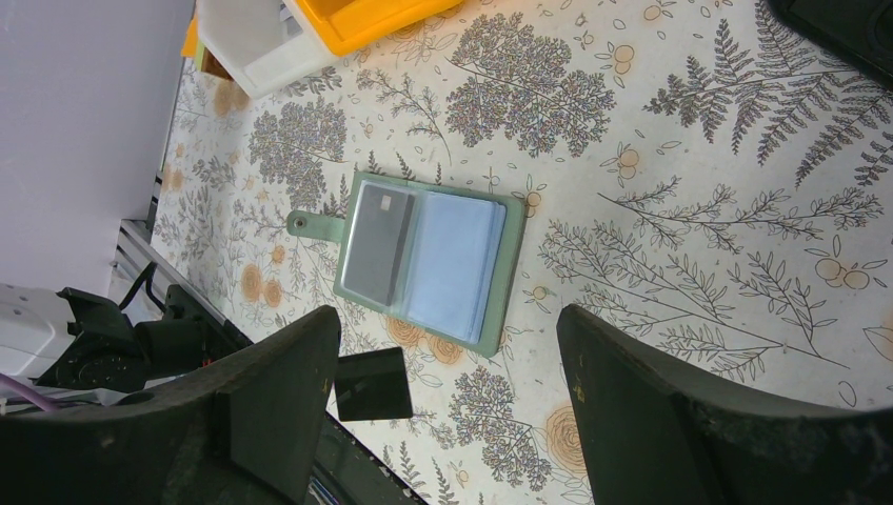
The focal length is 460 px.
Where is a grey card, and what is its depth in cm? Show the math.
Location: (382, 210)
Opposite edges: (364, 295), (388, 189)
Apparent size = √((388 - 364)² + (295 - 189)²) = 109 px
Real size ≈ 8.5 cm
Distance from the camera = focal length · real size / apparent size = 460 · 8.5 / 109 = 35.9 cm
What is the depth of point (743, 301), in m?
0.220
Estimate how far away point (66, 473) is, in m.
0.049
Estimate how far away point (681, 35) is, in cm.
23.8
